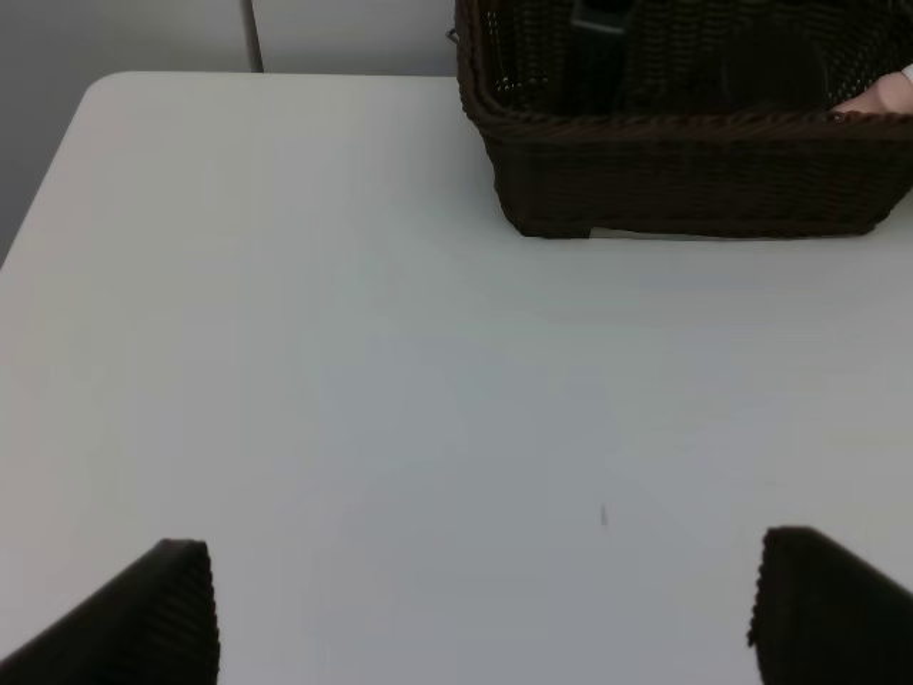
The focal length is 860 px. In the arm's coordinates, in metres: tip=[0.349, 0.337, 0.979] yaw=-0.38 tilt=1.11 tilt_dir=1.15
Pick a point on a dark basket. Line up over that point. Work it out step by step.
Dark basket: pixel (785, 174)
Where the gripper would land: below the picture
Offset right in the picture ~ 0.195 m
Offset up in the picture ~ 0.330 m
Picture right, in the arm's axes = (cos(yaw), sin(yaw)) = (cos(-0.38), sin(-0.38)) = (0.929, -0.371)
Picture up, in the arm's axes = (-sin(yaw), cos(yaw)) = (0.371, 0.929)
Move = offset right * picture right + offset up * picture up = 0.195 * (0.929, -0.371) + 0.330 * (0.371, 0.929) = (0.304, 0.234) m
Target = tip + move = (0.349, 0.337) + (0.304, 0.234) = (0.653, 0.571) m
Length of the move = sqrt(0.304**2 + 0.234**2) = 0.384 m
Lined up before moving (within 0.02 m)? 0.384 >= 0.02, so no
